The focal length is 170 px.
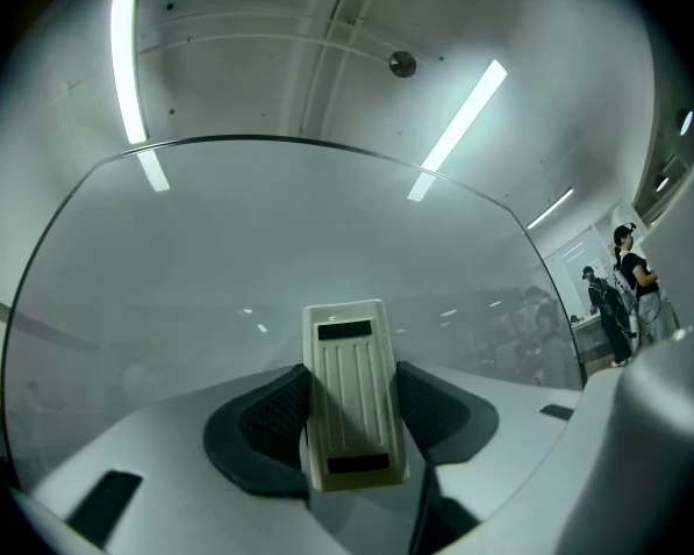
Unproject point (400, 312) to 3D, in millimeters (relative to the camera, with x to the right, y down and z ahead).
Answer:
(52, 34, 164)

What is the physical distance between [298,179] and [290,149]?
106 mm

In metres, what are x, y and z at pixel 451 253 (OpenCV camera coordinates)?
(0.156, -0.036, 0.238)

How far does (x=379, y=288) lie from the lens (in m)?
0.171

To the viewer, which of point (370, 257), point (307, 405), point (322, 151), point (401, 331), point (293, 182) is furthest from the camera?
point (322, 151)

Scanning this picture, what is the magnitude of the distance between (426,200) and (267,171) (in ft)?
0.894

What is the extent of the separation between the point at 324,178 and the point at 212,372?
0.268 metres

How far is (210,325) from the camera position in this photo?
4.41 inches

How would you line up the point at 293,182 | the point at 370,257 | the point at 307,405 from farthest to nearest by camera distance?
the point at 293,182
the point at 370,257
the point at 307,405

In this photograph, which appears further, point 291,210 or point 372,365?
point 291,210

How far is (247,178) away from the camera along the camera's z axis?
0.659 feet

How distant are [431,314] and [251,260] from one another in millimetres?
187

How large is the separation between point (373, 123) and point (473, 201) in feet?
7.427

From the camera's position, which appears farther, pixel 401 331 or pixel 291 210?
pixel 291 210

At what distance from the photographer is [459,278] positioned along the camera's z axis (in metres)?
0.217

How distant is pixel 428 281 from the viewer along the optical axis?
19.5cm

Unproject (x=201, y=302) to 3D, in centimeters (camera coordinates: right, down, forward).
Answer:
(-11.8, 2.0, 11.8)

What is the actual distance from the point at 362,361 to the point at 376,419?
35 mm

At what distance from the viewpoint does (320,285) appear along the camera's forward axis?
0.509 feet

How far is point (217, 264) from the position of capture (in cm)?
13.7

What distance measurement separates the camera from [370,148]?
6.968ft

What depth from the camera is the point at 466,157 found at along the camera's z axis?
6.824 ft

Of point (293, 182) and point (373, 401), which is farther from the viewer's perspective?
point (293, 182)
